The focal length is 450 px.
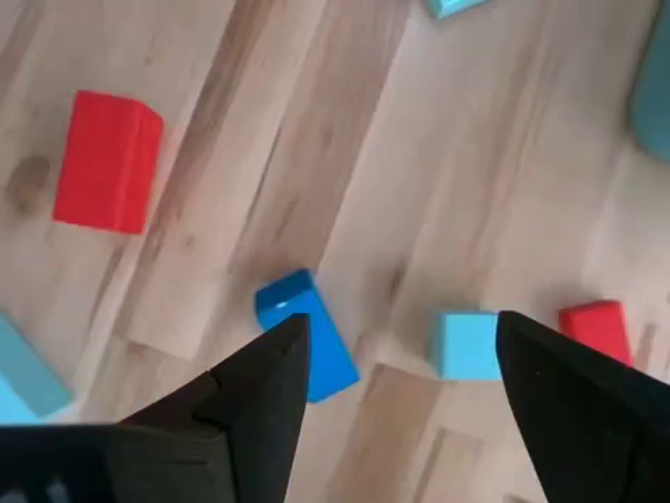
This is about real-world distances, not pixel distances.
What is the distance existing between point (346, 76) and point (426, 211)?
0.273 ft

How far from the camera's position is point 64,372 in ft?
0.779

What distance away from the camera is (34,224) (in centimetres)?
23.9

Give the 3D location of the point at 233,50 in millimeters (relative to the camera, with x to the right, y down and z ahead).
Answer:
(-53, -105, 240)

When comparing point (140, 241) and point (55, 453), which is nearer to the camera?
point (55, 453)

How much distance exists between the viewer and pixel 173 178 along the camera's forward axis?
23.9cm

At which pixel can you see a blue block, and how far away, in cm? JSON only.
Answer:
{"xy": [325, 350], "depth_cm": 22.4}

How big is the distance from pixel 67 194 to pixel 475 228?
0.197 m

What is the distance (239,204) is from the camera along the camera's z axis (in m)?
0.239

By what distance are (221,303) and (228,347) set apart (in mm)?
23

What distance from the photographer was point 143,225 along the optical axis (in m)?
0.236

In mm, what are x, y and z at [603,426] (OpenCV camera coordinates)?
(40, 26, 63)

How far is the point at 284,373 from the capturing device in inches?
3.20

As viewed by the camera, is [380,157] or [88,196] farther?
[380,157]

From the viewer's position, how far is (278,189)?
0.784ft

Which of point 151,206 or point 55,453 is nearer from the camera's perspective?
point 55,453

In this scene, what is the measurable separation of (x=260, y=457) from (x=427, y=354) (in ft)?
0.586

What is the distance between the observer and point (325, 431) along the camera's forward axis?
236 mm
